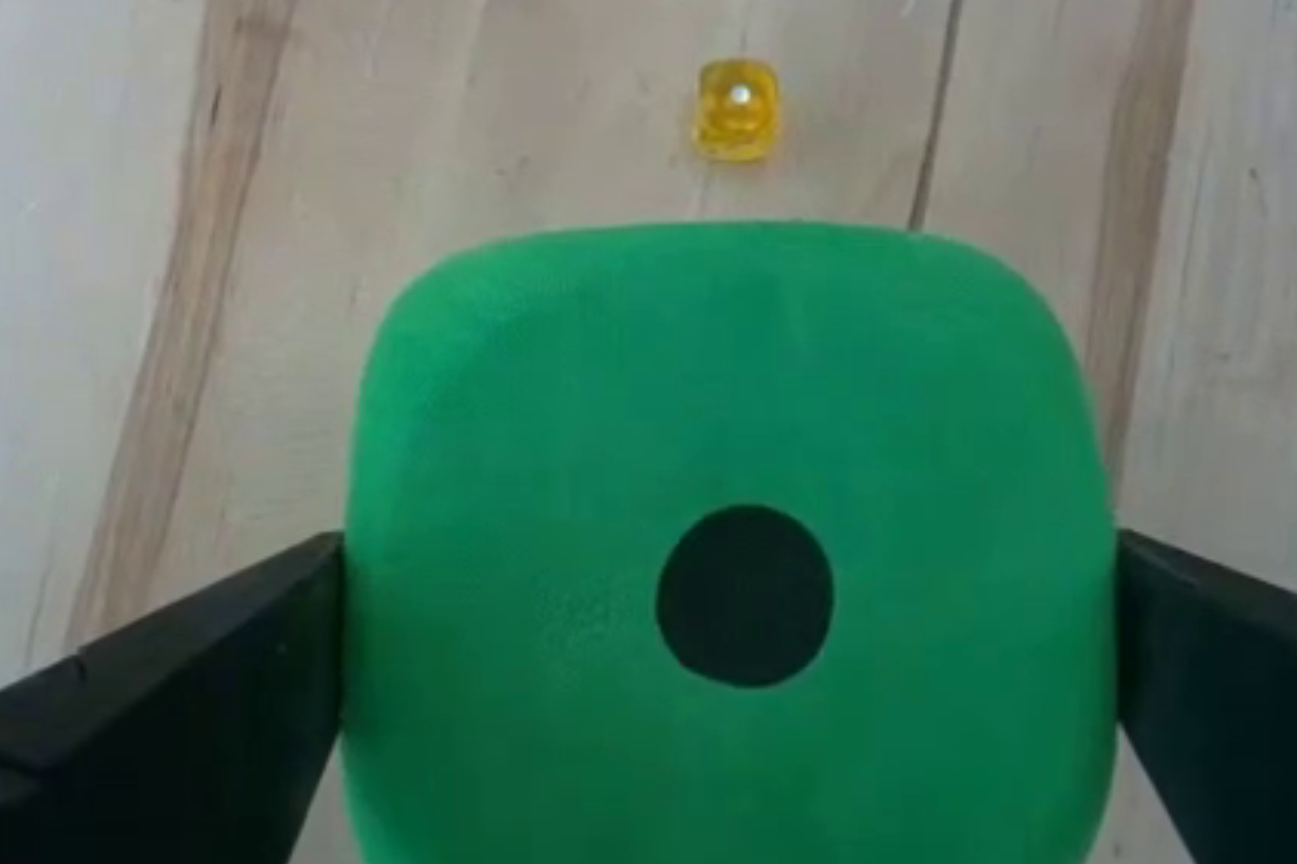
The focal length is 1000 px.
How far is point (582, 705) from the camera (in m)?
0.10
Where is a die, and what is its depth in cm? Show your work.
Position in the image: (726, 598)
Edge pixels: (348, 581), (1111, 581)
Size in the image = 1111 - 348 = 763 px
True size ≈ 7.7 cm
Depth = focal length * true size / size in the image = 1000 * 7.7 / 763 = 10.1 cm
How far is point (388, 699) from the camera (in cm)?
9.7
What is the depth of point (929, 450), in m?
0.10
